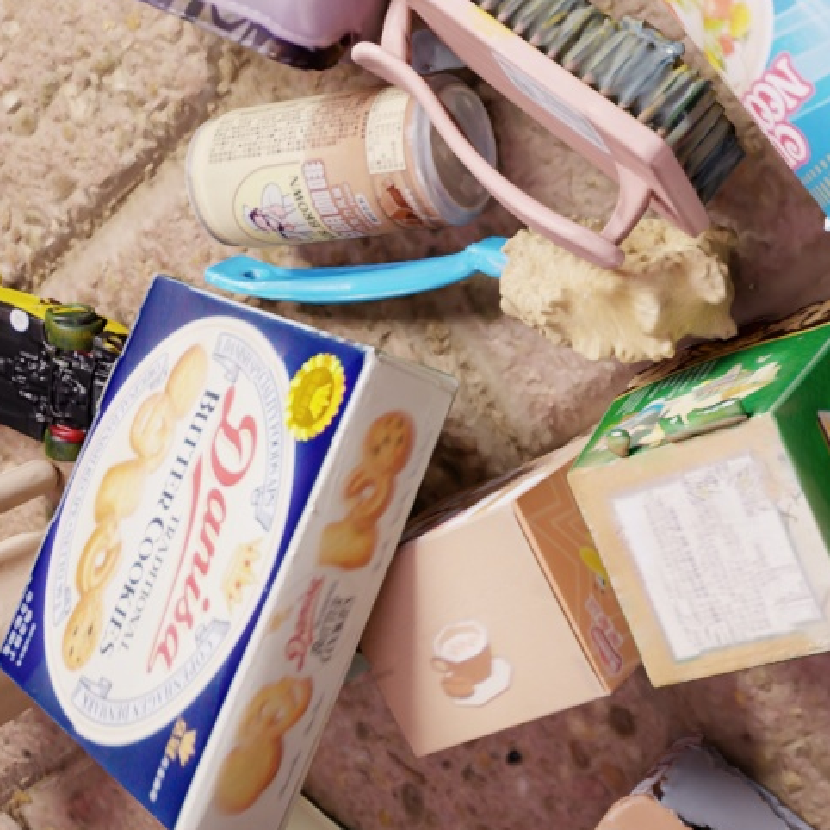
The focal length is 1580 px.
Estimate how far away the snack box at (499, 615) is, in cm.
60.4
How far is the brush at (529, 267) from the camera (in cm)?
61.2
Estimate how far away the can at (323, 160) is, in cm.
62.7
